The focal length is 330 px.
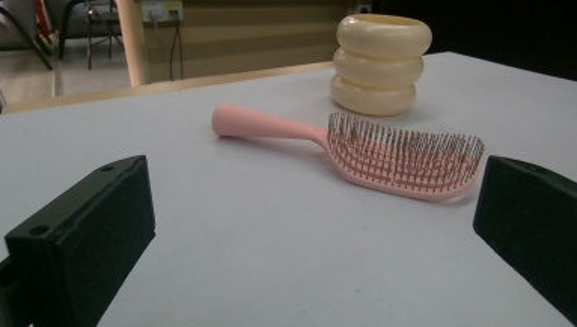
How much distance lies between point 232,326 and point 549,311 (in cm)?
16.1

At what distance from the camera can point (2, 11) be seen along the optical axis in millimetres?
2383

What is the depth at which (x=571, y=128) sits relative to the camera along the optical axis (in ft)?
1.255

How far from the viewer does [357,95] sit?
370 mm

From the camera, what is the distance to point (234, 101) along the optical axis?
395mm

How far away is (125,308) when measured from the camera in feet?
0.507

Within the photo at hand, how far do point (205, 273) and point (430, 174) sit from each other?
0.577ft

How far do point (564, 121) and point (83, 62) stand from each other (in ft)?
11.190

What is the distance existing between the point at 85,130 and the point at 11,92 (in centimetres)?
261.2

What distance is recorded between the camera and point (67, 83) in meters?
2.383

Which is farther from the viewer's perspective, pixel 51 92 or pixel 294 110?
pixel 51 92

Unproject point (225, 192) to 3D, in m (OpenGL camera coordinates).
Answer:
(-0.047, -0.021, -0.240)

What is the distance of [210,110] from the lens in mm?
368

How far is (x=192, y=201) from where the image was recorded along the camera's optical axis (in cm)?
22.8

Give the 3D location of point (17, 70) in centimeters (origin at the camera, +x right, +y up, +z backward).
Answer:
(-225.9, 77.9, -263.1)

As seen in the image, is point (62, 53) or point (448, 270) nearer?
point (448, 270)

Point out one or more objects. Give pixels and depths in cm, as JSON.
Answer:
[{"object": "cup", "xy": [381, 64], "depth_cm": 34.8}, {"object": "hairbrush", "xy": [381, 152], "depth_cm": 26.2}]
